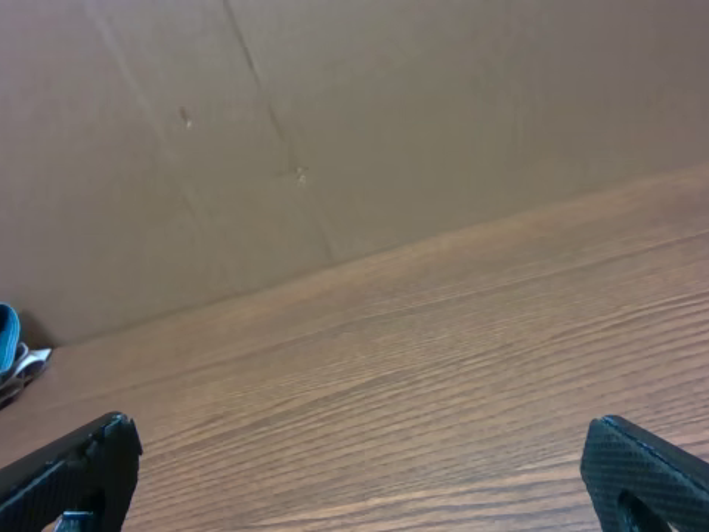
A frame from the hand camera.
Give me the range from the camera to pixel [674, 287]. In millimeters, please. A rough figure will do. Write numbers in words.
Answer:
Three hundred eighty-four millimetres.
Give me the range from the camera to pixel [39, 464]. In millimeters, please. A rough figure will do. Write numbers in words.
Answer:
Sixty-nine millimetres.
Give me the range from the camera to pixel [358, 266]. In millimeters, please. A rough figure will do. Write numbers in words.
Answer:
Six hundred twenty-seven millimetres.
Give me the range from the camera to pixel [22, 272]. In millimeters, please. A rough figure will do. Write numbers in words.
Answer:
Six hundred seventy-eight millimetres.
